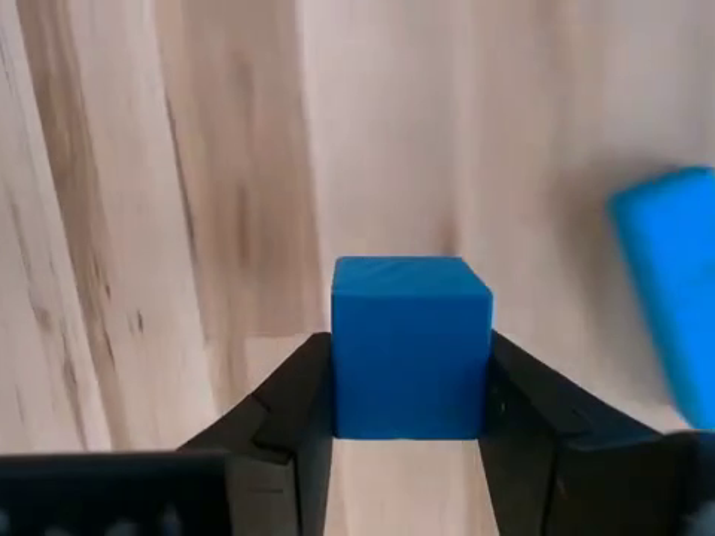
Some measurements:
(1) In the actual world, the blue bar at pixel <696, 298> is how far from the blue cube at pixel <411, 346>, in inches? Just the number.
Solution: 3.7
(2) Need depth of the blue cube at pixel <411, 346> from the camera. Use inches. Just the number.
Solution: 3.5
(3) Camera distance of the blue bar at pixel <696, 298>, in inches? Just the number.
Solution: 5.3
(4) Not the pixel distance, the real one: how far is the spot at <292, 29> from the spot at <557, 157>, in inches? Just the number.
Solution: 3.4
(5) What is the distance between the camera and the spot at <531, 168>, in inches? Just the number.
Solution: 5.7
(6) What is the depth value of the spot at <428, 91>, in inches? Just the number.
Solution: 5.6
(7) Work out how far the spot at <428, 176> is from the camera's viewpoint. Use inches. Just the number.
Solution: 5.8
(8) What's the camera depth reading for the spot at <557, 157>, in inches? Just the number.
Solution: 5.6
